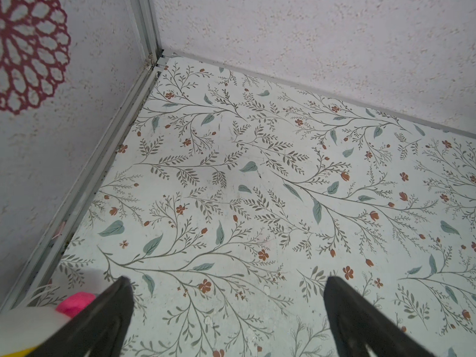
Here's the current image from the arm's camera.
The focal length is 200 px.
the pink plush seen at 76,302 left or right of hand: Left
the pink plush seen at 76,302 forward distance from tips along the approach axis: 81 mm
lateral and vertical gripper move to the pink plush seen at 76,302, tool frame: 167 mm to the left, then 133 mm down
